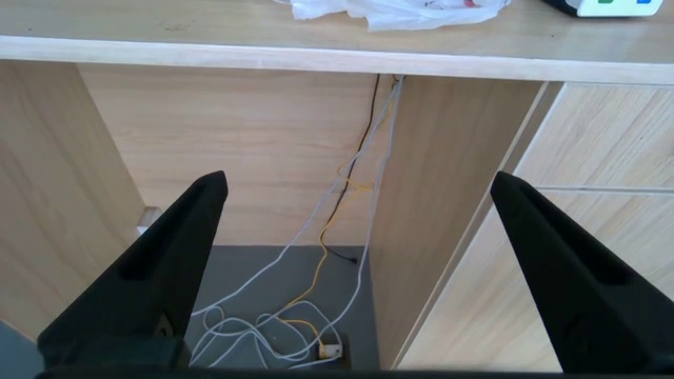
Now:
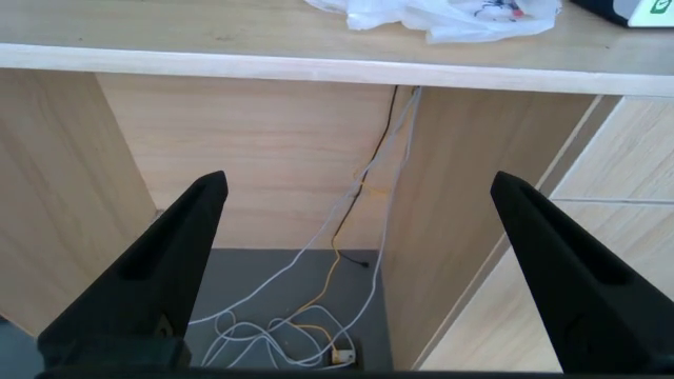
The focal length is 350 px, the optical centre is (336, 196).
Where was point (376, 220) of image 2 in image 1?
[363, 216]
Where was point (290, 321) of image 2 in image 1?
[278, 316]
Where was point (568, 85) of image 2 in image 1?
[505, 71]
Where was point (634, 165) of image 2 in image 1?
[586, 153]
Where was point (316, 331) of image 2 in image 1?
[303, 326]
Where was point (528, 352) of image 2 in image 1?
[506, 344]
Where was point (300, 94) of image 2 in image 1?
[282, 90]
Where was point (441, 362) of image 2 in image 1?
[422, 355]
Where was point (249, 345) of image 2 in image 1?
[236, 340]
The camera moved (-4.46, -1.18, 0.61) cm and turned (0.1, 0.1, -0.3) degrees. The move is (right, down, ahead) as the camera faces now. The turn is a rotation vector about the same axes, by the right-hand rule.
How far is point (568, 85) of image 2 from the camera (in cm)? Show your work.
In image 1: (505, 71)
Lens distortion: small
Corrected for the turn = (505, 71) rotated by (-0.1, -0.1, 0.3) degrees = (505, 73)
Disparity in x = 505 - 568 = -63 px
Pixels from centre = 505 - 336 = 169 px
Depth = (focal length · move right - pixels from centre · move ahead) / disparity = (350 · (-4.46) - 169 · 0.61) / (-63) = (-1561 - 103.09) / (-63) = -1664.09 / (-63) = 26.4 cm
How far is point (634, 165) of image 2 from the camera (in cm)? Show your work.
In image 1: (586, 153)
Lens distortion: small
Corrected for the turn = (586, 153) rotated by (-0.1, -0.1, 0.3) degrees = (585, 155)
Disparity in x = 585 - 634 = -49 px
Pixels from centre = 585 - 336 = 249 px
Depth = (focal length · move right - pixels from centre · move ahead) / disparity = (350 · (-4.46) - 249 · 0.61) / (-49) = (-1561 - 151.89) / (-49) = -1712.89 / (-49) = 35.0 cm
